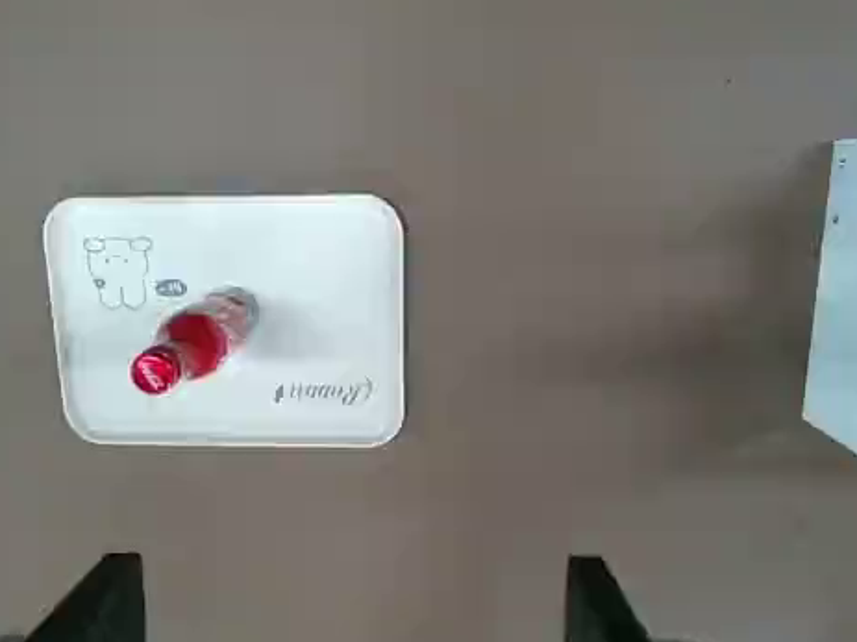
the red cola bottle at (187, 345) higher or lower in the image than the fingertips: higher
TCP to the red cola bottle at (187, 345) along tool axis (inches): 13
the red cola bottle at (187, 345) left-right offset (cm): left 14
